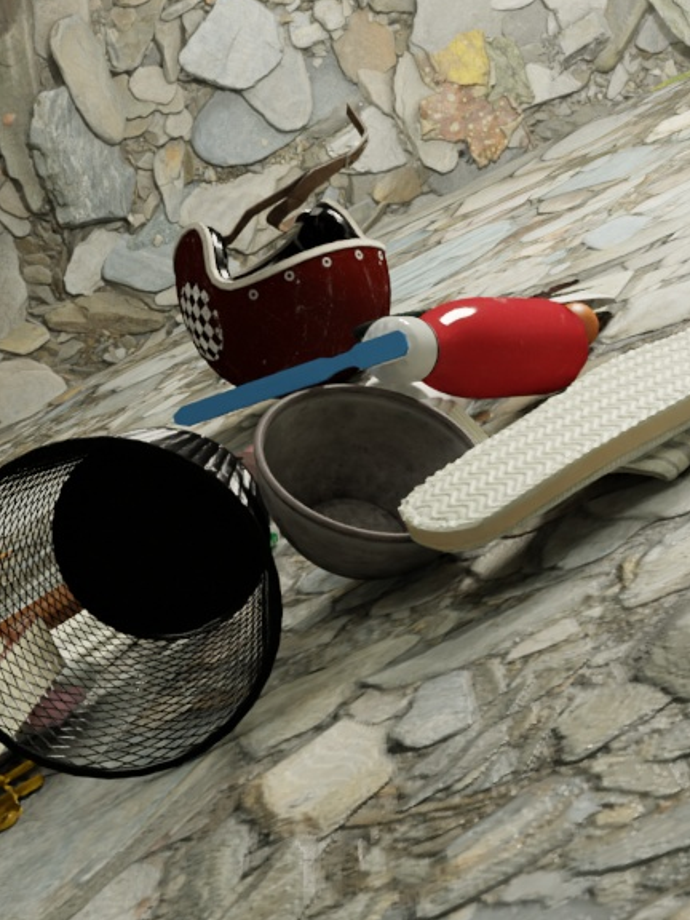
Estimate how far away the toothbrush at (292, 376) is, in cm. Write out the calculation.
Opposite edges: (175, 422), (408, 341)
Actual span parallel to the image plane: about 15.8 cm
Apparent span = sqrt((408 - 175)^2 + (422 - 341)^2) = 247 px
Focal length: about 1470 px
Distance from the camera = focal length * actual span / apparent span = 1470 * 15.8 / 247 = 94.0 cm
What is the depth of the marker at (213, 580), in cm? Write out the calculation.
Opposite edges: (267, 527), (167, 636)
Actual span parallel to the image plane: about 10.6 cm
Apparent span = sqrt((267 - 167)^2 + (636 - 527)^2) = 148 px
Distance from the camera = focal length * actual span / apparent span = 1470 * 10.6 / 148 = 105.3 cm
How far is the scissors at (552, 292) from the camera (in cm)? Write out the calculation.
Opposite edges: (403, 311), (605, 327)
Actual span parallel to the image plane: about 16.0 cm
Apparent span = sqrt((605 - 403)^2 + (327 - 311)^2) = 203 px
Distance from the camera = focal length * actual span / apparent span = 1470 * 16.0 / 203 = 115.9 cm
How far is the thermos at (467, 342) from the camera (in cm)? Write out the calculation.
Opposite edges: (360, 339), (595, 339)
Actual span parallel to the image plane: about 16.5 cm
Apparent span = 595 - 360 = 235 px
Distance from the camera = focal length * actual span / apparent span = 1470 * 16.5 / 235 = 103.2 cm
